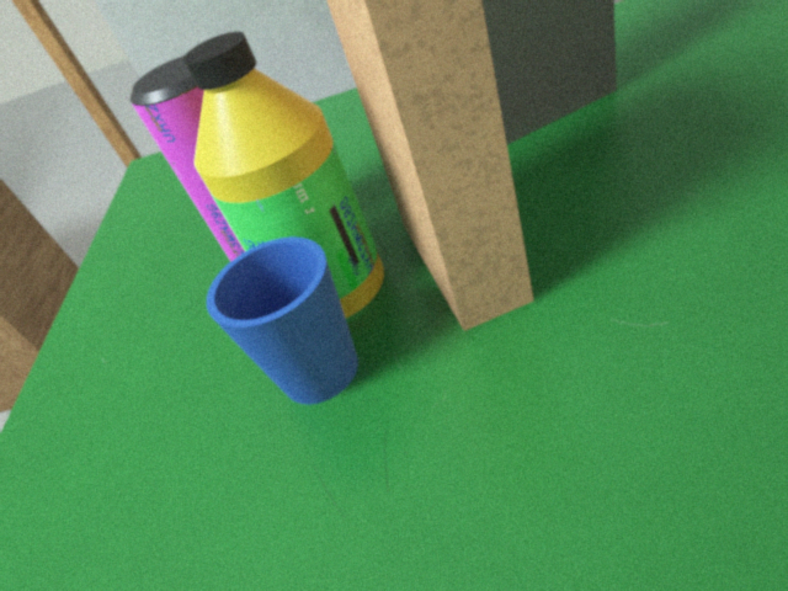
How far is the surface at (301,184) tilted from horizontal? Approximately 89 deg.
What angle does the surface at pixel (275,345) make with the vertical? Approximately 6 deg.
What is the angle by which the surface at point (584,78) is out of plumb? Approximately 0 deg.
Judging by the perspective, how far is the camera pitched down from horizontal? Approximately 42 deg.
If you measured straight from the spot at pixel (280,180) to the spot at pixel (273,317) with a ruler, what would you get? Approximately 6.9 centimetres.
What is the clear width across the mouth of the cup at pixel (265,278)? Approximately 5.1 centimetres.
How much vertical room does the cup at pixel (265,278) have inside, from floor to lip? Approximately 6.4 centimetres.
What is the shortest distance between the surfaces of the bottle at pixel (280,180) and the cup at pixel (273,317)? Approximately 0.5 centimetres.
